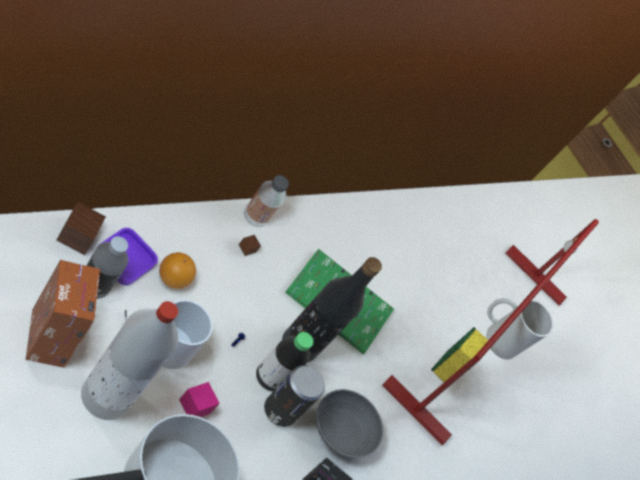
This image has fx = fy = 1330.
Q1. Is the gap between the camera and the bottle at (334, 307) smaller than 400 cm? Answer in JSON.
A1. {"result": true}

Q2. How much distance separates the camera from the box at (63, 314) (centimetres)? Answer in JSON.
A2. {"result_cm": 208}

Q3. Give me the depth of the cube at (81, 228). [centimetres] Answer in JSON.
A3. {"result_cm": 232}

Q4. distance from camera to the point at (511, 289) (centimetres)? Answer in JSON.
A4. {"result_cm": 278}

Q5. Is the point at (264, 191) at less than 430 cm from the camera? Answer in JSON.
A5. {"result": true}

Q6. From the camera's viewpoint, is the point at (326, 322) closer in than the point at (200, 111)? Answer in JSON.
A6. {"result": true}

Q7. Range to the point at (518, 320) (centimetres)? Answer in JSON.
A7. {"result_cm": 247}

